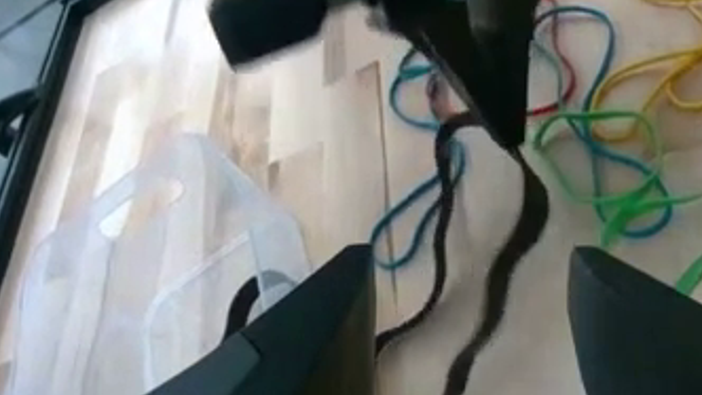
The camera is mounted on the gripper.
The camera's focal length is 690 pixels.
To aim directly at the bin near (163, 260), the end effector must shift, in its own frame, down.
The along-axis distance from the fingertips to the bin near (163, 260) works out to 30.4 centimeters.
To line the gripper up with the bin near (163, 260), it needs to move 17.5 centimeters left.
